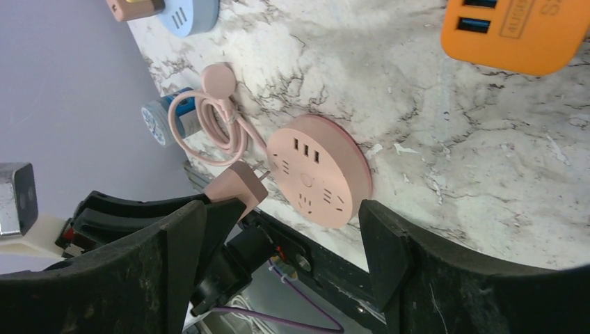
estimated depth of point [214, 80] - 32.1 cm
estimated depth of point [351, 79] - 22.1 cm
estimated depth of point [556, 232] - 17.1 cm
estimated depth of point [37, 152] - 48.9 cm
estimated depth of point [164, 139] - 41.2 cm
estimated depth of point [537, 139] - 15.4 cm
